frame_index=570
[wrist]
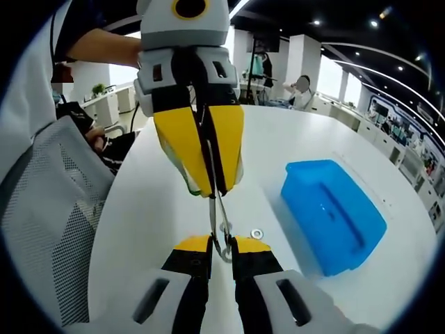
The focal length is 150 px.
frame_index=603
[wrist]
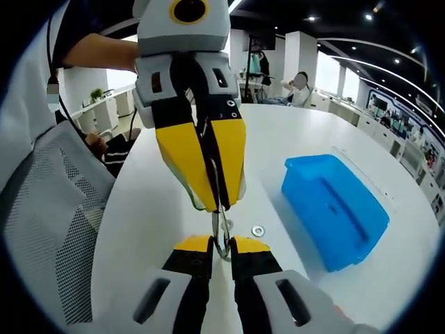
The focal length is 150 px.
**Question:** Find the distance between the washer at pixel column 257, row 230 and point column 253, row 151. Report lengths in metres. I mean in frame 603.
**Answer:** roughly 0.183 meters

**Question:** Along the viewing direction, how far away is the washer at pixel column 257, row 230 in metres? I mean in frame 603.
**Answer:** roughly 0.166 meters

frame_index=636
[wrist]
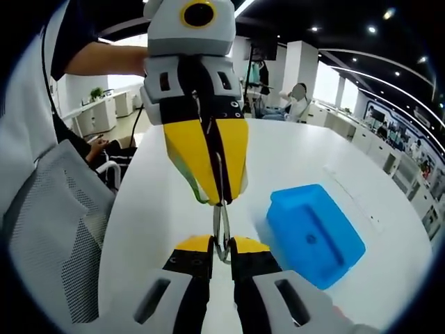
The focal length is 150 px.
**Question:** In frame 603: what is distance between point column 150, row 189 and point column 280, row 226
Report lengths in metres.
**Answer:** roughly 0.197 meters

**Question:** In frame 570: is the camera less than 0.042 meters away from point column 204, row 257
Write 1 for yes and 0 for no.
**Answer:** 0

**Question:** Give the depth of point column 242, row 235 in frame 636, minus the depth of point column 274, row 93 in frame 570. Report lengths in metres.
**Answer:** -3.460 meters

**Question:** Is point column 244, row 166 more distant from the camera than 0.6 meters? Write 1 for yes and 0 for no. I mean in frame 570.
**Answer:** 0

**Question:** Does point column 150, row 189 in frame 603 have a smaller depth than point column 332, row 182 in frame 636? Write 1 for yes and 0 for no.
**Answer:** 1

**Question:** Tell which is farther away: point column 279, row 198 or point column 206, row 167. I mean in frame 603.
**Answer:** point column 279, row 198

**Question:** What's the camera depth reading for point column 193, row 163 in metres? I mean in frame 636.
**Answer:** roughly 0.075 meters

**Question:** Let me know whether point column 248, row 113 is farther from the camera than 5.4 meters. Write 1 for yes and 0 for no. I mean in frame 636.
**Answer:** 0

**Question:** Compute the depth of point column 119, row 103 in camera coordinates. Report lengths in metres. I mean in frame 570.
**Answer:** roughly 2.774 meters

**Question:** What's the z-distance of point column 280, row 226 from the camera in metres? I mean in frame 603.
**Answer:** roughly 0.168 meters

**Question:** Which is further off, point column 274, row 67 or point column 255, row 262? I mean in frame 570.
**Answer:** point column 274, row 67

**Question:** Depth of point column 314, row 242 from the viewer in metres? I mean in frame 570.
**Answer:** roughly 0.142 meters

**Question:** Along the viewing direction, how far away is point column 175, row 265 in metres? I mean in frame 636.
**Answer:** roughly 0.064 meters

